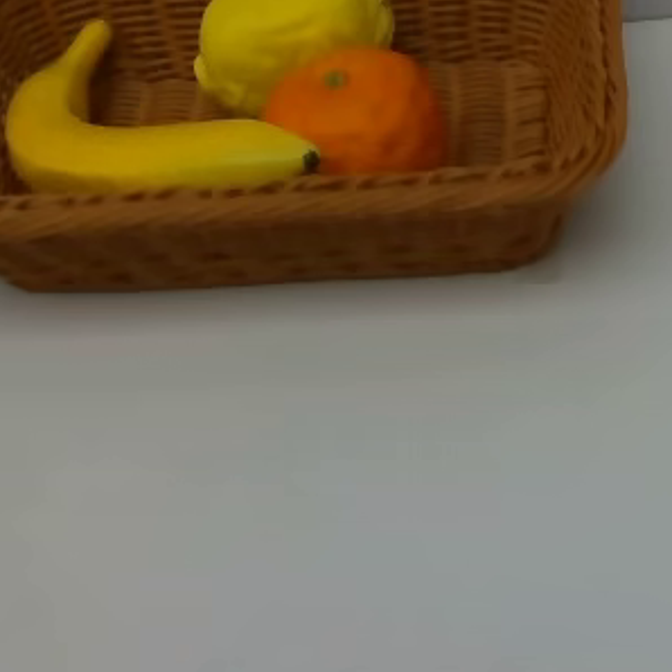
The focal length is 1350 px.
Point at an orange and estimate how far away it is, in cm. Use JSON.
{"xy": [361, 109], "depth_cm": 53.0}
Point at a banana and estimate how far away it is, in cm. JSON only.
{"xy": [143, 147], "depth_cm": 54.1}
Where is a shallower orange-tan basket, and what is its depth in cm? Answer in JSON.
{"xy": [546, 102], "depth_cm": 61.2}
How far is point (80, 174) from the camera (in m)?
0.544
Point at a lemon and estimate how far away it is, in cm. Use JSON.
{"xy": [294, 34], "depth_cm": 56.5}
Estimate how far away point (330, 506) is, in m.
0.488
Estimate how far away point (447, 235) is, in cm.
53.0
